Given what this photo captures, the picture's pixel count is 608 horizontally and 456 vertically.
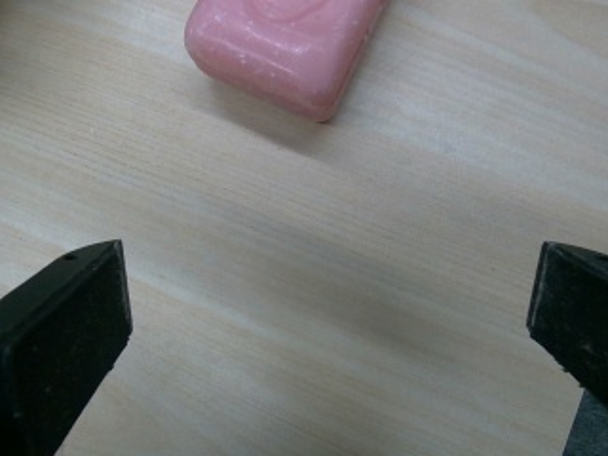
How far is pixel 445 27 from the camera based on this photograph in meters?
0.150

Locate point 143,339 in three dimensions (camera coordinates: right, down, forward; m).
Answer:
(-0.058, 0.040, 0.147)

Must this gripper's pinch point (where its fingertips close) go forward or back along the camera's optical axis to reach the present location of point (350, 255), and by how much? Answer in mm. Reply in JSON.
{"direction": "forward", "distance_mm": 32}

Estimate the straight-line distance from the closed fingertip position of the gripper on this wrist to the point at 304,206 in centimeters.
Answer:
3.8

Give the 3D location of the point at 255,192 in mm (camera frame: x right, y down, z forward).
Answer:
(-18, -13, 149)

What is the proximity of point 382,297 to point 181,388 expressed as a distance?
7.8 cm

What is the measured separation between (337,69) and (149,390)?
0.126 m

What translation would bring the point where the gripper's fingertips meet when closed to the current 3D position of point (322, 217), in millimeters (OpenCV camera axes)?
(1, -10, 34)

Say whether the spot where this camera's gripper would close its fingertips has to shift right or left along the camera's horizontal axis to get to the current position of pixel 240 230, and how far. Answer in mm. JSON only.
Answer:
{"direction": "left", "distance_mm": 28}

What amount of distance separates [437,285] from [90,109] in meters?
0.144

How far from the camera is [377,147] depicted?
5.81 inches

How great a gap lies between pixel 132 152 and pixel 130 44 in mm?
43

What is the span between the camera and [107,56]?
0.157 meters

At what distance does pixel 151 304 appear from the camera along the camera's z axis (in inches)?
5.83

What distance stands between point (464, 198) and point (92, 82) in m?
0.146

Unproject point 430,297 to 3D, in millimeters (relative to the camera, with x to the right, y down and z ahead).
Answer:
(43, 24, 142)

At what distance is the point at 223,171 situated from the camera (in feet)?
0.494

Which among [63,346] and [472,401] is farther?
[472,401]

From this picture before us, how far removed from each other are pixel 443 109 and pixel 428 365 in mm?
89

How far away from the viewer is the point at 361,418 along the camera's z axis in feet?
0.460

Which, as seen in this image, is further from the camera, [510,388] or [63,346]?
[510,388]

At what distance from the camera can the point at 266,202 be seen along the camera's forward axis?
0.487 ft

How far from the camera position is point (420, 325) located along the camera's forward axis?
14.1cm

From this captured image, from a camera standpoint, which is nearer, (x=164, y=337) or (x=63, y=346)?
(x=63, y=346)

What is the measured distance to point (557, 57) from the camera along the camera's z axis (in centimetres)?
14.6
